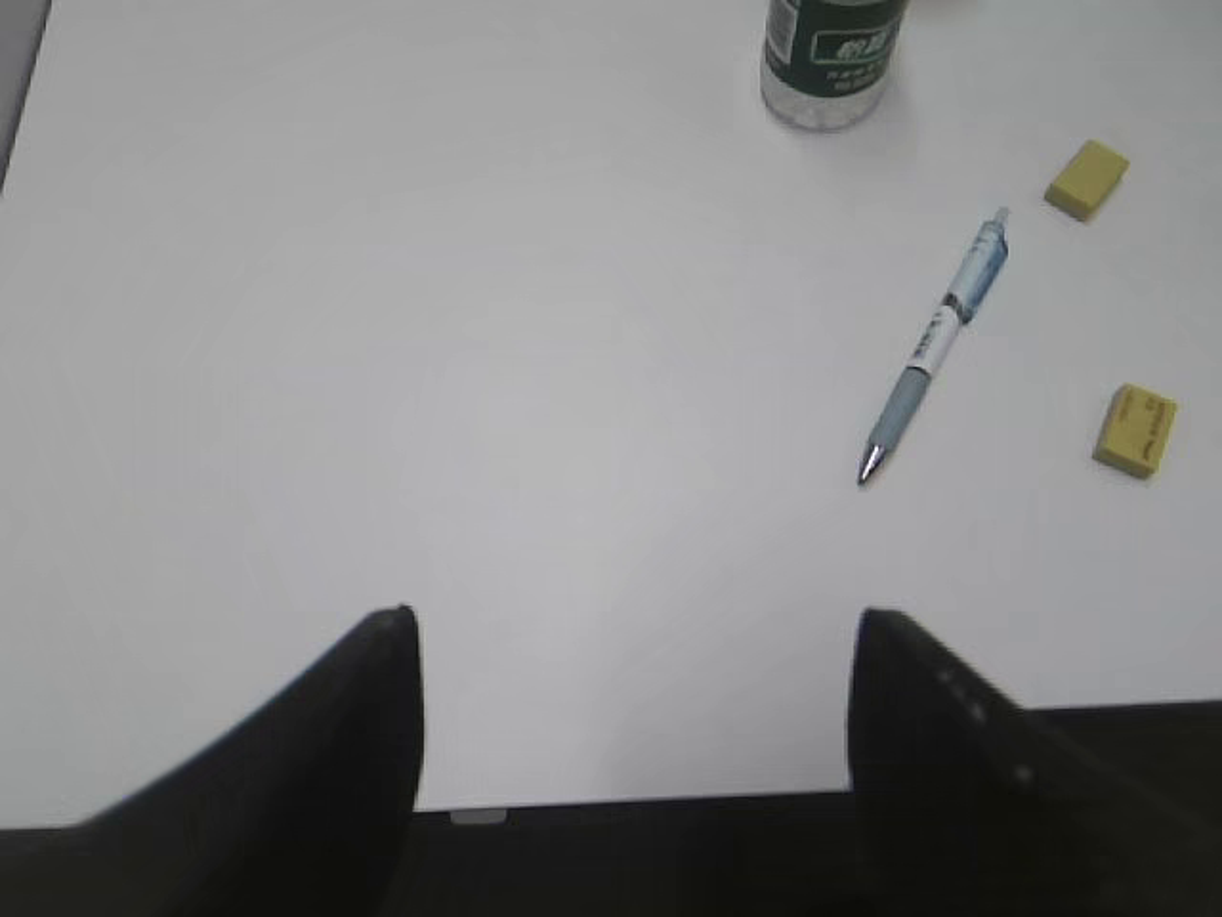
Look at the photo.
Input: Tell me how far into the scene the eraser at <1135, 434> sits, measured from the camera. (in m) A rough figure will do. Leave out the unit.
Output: 0.37
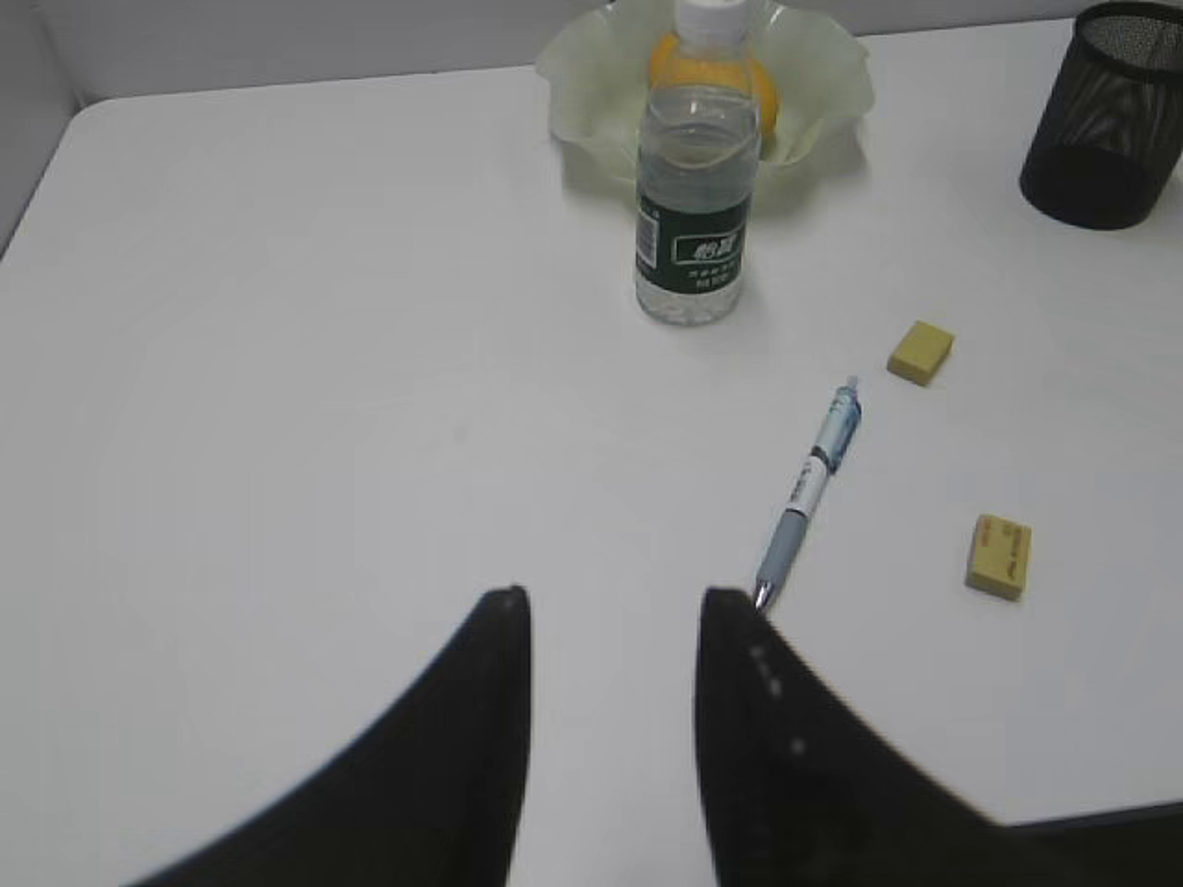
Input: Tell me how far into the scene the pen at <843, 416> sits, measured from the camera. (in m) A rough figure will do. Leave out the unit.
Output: 0.45
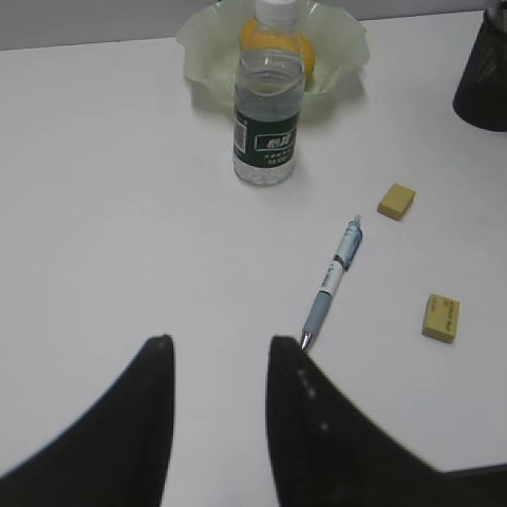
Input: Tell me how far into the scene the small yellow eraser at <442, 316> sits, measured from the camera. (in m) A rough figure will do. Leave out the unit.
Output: 0.39
